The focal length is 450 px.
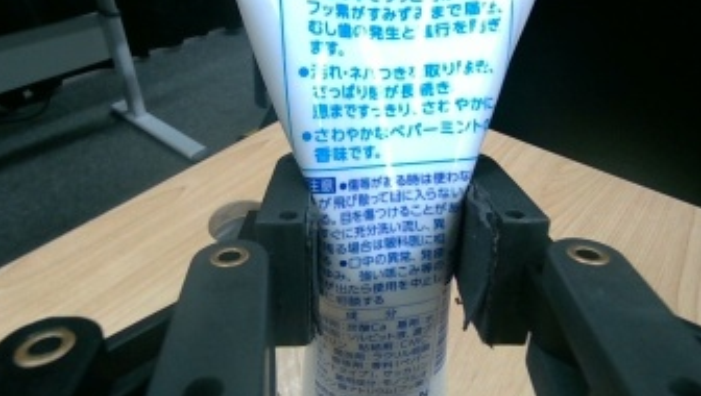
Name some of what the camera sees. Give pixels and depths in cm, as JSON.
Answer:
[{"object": "white toothpaste tube", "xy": [389, 67], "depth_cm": 8.1}]

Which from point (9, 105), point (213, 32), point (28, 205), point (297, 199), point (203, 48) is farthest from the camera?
point (213, 32)

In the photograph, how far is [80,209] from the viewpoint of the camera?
4.229 feet

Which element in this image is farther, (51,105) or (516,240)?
(51,105)

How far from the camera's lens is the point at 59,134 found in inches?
62.05

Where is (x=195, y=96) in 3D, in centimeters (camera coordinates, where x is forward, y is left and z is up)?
(184.5, 63.6, 41.4)

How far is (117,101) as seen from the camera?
176.9cm

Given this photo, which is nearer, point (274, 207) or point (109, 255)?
point (274, 207)

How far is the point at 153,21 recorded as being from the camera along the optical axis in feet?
6.795

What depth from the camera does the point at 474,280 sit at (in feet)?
0.291

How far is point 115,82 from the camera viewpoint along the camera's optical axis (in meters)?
1.890

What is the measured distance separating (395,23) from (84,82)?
2.171 meters

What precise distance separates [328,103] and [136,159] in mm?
1566

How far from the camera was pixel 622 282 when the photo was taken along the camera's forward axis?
6.8cm

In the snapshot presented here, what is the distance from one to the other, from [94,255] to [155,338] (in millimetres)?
276

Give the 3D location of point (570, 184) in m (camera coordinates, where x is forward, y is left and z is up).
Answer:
(0.383, -0.187, 0.012)

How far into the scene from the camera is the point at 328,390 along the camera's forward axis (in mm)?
106

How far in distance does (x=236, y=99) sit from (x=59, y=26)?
2.123 feet
